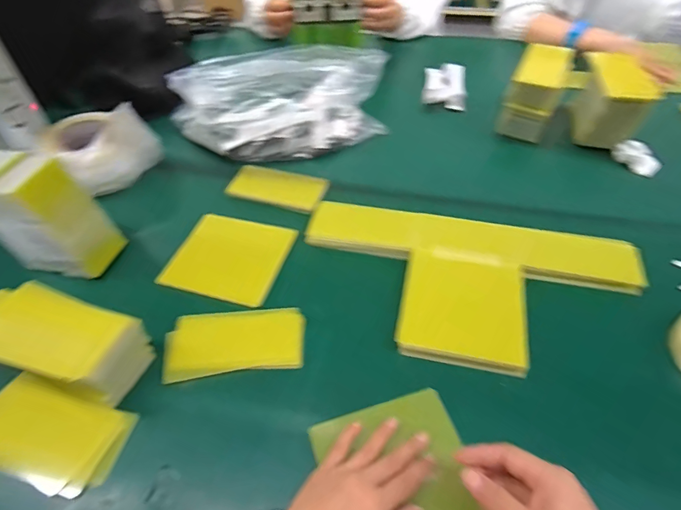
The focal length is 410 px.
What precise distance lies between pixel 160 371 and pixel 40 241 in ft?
0.742

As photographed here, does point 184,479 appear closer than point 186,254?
Yes

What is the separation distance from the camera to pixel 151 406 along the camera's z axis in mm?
419

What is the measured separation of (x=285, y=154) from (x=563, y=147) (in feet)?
1.577

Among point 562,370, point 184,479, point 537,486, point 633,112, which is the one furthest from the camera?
point 633,112

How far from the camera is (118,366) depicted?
0.409m

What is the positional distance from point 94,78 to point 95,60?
0.054m

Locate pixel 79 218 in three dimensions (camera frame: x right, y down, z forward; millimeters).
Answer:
(-323, -44, 505)

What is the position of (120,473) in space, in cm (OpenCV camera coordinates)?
(-20.9, 20.8, 37.4)

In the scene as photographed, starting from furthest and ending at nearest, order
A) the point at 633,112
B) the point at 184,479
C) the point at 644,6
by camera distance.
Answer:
1. the point at 644,6
2. the point at 633,112
3. the point at 184,479

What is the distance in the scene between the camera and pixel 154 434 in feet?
1.311

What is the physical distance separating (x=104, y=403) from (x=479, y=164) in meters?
0.687

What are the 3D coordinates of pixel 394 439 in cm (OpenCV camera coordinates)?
(5.2, 17.8, 38.2)

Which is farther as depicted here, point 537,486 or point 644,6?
point 644,6

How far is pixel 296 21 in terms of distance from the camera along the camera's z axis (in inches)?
31.52

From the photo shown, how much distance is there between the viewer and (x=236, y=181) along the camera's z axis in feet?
2.183

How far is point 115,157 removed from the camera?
636 millimetres

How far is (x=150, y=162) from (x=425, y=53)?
2.316ft

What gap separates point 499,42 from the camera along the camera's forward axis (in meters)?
0.973

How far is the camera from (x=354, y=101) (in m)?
0.722

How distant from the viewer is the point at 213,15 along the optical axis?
1086 millimetres

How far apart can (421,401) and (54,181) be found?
47.7cm

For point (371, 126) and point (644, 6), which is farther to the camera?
point (644, 6)
